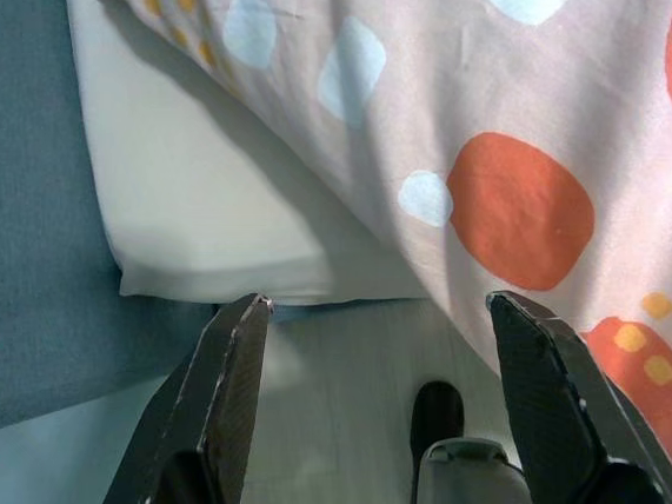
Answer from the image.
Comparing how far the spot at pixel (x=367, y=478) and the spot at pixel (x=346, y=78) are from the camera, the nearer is the spot at pixel (x=346, y=78).
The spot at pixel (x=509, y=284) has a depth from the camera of 19 cm.
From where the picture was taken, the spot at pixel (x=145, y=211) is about 38 cm away.
